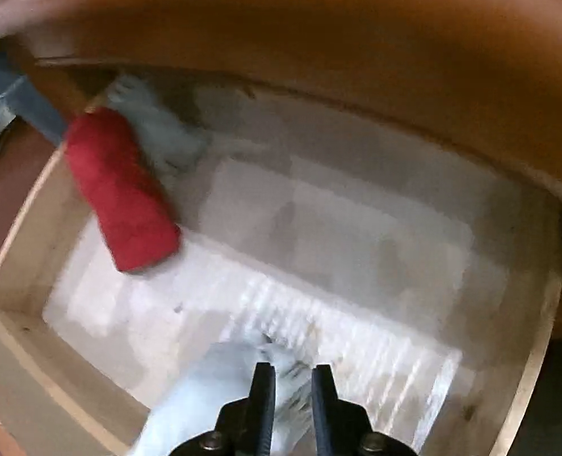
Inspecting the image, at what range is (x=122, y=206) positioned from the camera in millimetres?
225

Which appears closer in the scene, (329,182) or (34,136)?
(329,182)

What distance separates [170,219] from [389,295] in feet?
0.56

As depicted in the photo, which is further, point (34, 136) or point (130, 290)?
point (34, 136)

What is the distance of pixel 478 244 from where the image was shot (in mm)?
223

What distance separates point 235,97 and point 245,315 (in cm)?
18.9

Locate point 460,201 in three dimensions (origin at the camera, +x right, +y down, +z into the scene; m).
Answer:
(0.133, -0.024, 0.237)

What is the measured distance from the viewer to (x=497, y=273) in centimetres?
21.1

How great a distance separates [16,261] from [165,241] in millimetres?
129

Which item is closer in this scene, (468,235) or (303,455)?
(303,455)

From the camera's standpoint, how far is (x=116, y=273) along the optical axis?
26.1cm

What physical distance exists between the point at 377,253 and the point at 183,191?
0.521 ft

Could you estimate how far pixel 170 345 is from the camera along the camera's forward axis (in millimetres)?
231

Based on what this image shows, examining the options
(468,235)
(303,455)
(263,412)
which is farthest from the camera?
(468,235)

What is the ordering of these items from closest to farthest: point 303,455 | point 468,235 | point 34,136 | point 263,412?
point 263,412
point 303,455
point 468,235
point 34,136

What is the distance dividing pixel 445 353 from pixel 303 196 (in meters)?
0.15

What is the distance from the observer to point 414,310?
0.21 metres

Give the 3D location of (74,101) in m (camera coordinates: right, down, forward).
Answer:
(-0.167, -0.110, 0.236)

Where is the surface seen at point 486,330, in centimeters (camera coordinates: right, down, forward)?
(13.9, 6.5, 19.8)

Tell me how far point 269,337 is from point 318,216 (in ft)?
0.30

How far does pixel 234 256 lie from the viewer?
0.25m

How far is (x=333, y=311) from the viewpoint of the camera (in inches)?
8.82

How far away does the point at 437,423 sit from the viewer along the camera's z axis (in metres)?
0.18
